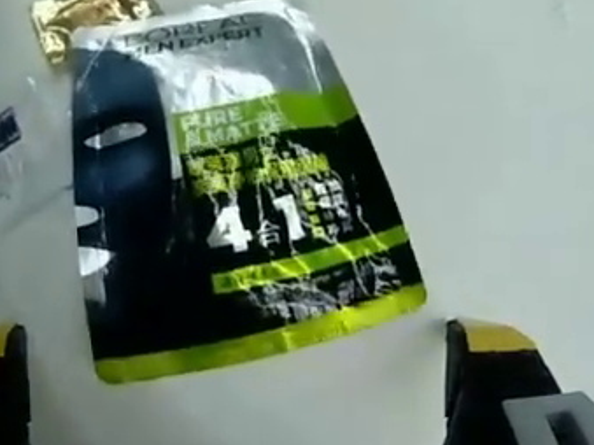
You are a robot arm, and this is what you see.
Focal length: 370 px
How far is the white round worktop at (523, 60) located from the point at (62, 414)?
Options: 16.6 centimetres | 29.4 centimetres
29.4 centimetres
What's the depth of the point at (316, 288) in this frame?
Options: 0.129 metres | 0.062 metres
0.129 metres
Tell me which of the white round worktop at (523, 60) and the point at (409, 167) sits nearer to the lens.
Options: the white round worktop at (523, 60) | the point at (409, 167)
the point at (409, 167)
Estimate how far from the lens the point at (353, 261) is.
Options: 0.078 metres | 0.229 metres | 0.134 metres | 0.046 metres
0.134 metres
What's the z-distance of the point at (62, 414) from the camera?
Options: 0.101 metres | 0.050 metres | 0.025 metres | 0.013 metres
0.101 metres
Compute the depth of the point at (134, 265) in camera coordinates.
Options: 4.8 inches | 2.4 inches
4.8 inches
